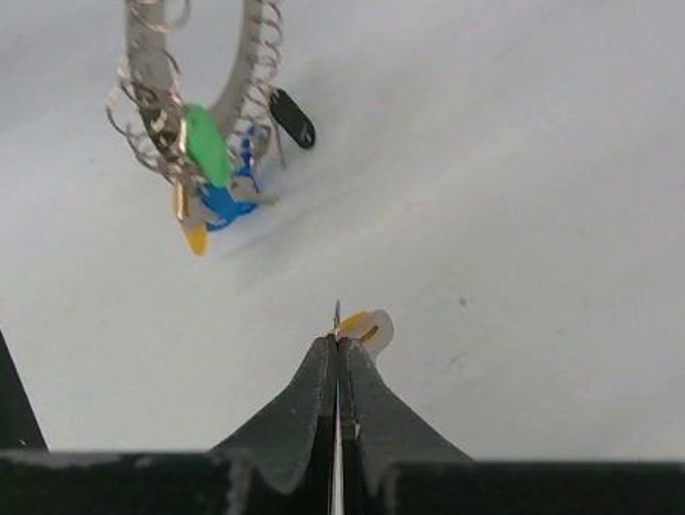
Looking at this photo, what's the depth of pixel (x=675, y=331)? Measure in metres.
0.342 metres.
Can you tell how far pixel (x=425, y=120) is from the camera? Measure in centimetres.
41.2 centimetres.
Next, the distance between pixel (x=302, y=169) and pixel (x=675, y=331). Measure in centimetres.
24.8 centimetres.
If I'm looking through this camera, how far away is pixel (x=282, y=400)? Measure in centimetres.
9.9 centimetres.
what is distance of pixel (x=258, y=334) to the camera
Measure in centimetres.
35.5 centimetres.
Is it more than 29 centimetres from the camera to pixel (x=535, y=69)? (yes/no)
Yes.
